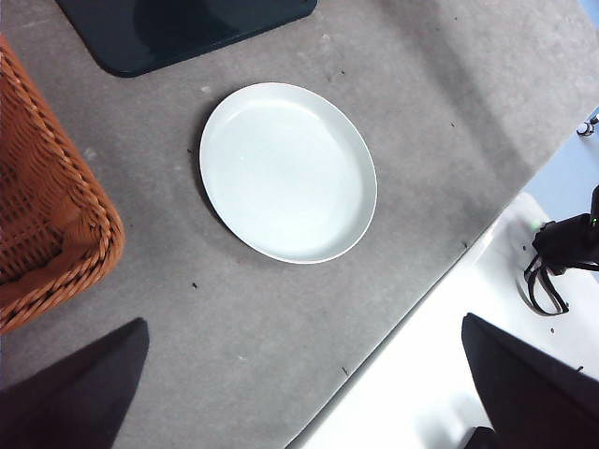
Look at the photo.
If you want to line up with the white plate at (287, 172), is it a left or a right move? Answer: left
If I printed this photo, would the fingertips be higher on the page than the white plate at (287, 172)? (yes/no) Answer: no
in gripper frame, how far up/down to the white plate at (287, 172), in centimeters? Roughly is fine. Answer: 3 cm down
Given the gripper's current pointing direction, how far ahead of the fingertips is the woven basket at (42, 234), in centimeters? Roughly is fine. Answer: around 18 cm
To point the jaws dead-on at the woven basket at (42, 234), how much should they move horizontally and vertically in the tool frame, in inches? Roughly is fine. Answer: 8 in left, 2 in down
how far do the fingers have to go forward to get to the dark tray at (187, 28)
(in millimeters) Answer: around 350 mm
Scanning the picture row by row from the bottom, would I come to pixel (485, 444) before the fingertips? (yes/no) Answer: yes
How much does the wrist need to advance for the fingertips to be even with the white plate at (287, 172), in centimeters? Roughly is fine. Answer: around 31 cm
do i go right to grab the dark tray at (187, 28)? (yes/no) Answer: no
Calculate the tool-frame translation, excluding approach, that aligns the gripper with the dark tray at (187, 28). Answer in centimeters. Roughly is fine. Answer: 12 cm left, 10 cm up
